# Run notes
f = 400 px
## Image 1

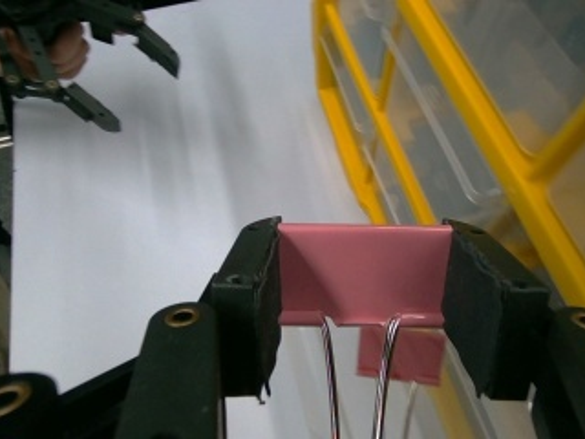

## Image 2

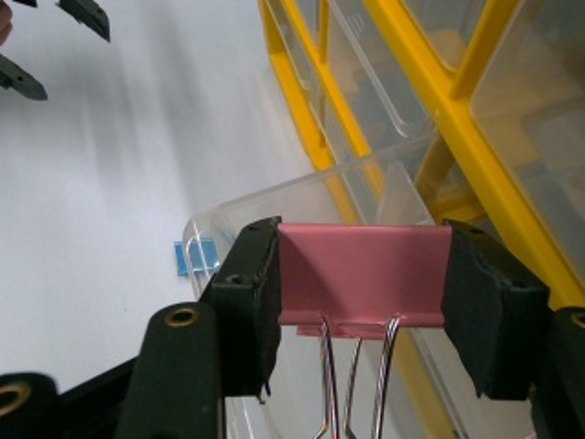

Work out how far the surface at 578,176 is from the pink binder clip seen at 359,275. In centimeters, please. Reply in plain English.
That's roughly 5.9 centimetres.
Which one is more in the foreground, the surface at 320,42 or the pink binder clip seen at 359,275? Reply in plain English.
The pink binder clip seen at 359,275 sits closer.
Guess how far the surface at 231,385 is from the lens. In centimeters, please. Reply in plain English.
I'd estimate 7.5 centimetres.
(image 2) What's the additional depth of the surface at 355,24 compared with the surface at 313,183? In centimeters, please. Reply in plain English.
My estimate is 3.3 centimetres.
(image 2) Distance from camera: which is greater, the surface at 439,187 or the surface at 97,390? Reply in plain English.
Looks like the surface at 439,187.
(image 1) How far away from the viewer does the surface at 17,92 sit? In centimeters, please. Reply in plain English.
28.7 centimetres, roughly.
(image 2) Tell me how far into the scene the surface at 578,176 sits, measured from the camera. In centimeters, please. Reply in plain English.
Roughly 9.1 centimetres from the viewpoint.
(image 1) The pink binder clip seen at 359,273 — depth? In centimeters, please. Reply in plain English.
About 9.2 centimetres from the camera.
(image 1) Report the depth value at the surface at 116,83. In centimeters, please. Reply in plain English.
Close to 46.9 centimetres.
